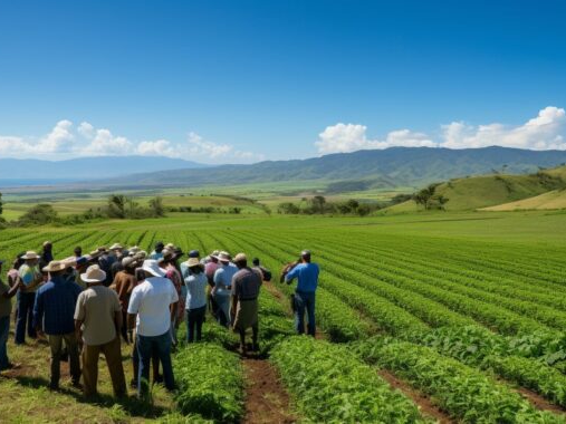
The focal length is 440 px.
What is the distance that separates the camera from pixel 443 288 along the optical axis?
66.2 ft

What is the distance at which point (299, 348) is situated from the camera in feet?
35.6

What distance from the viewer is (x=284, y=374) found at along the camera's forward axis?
1011 cm

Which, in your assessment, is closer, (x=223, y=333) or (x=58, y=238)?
(x=223, y=333)

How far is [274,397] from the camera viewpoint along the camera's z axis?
9.33 m

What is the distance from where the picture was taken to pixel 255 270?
12.3m

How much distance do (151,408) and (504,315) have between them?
11968 mm

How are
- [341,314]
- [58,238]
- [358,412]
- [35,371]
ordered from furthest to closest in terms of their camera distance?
[58,238], [341,314], [35,371], [358,412]

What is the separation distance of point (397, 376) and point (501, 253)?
1026 inches

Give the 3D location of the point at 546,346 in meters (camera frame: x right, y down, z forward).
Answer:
(6.54, 3.34, 11.05)

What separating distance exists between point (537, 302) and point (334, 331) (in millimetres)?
8736

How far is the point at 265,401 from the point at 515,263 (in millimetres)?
23787

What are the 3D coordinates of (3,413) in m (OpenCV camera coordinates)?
(-4.81, 3.47, 7.48)

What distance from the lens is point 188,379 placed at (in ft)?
29.5

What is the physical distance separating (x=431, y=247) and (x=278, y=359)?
30462mm

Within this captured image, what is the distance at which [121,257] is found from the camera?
52.8ft

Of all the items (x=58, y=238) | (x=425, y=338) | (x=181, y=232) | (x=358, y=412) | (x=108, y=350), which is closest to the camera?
(x=358, y=412)

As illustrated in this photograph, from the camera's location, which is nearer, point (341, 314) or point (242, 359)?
point (242, 359)

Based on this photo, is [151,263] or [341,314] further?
[341,314]

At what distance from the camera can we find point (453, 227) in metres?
67.0

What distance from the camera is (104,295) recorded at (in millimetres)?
8573

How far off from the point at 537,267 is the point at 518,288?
7827 millimetres

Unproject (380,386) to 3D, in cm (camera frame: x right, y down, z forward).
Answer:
(185, 333, 841)
